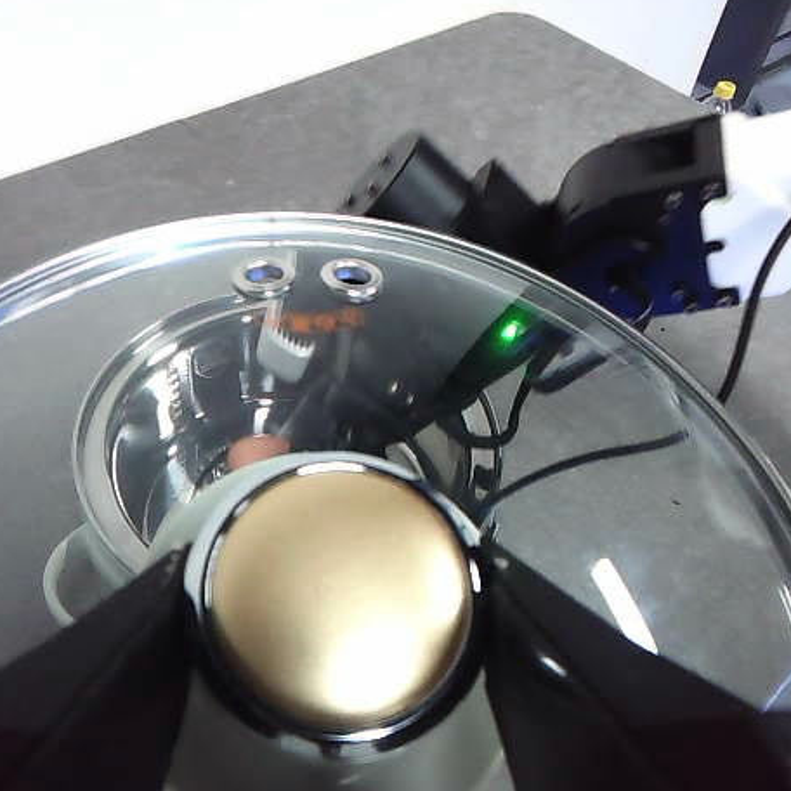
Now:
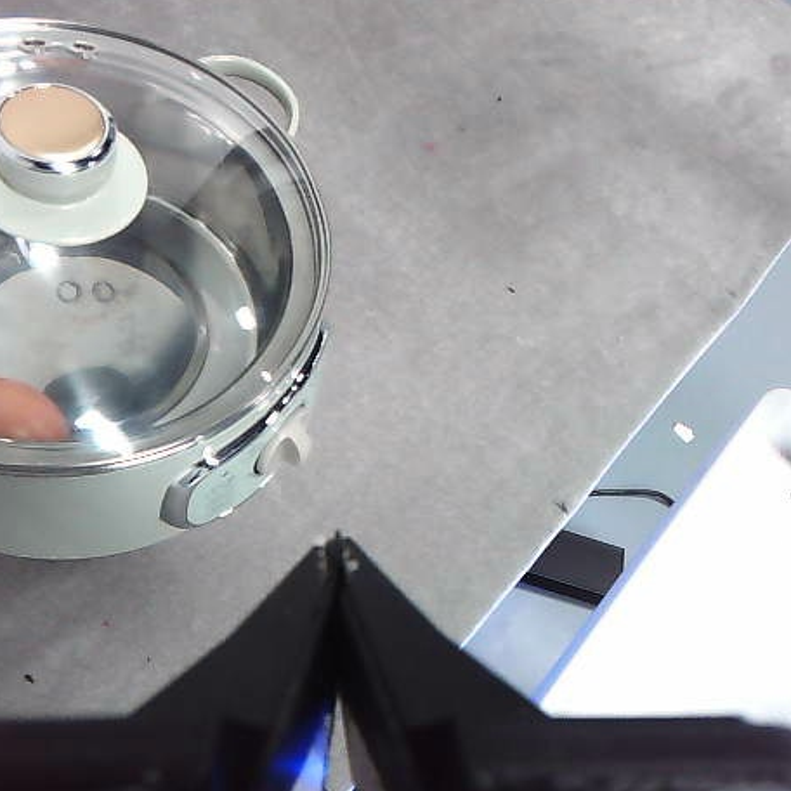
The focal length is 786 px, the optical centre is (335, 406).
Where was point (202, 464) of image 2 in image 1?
hidden
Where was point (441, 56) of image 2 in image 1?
hidden
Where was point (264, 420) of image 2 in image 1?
hidden
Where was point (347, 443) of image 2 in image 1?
hidden
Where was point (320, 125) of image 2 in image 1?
hidden
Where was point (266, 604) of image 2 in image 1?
on the gripper
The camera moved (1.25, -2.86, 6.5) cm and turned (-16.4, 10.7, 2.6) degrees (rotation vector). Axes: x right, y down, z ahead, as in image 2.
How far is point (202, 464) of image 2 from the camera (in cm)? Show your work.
In image 1: hidden, so can't triangulate
Depth ≈ 33.9 cm
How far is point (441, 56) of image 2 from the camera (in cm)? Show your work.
In image 1: hidden, so can't triangulate
Depth ≈ 66.1 cm
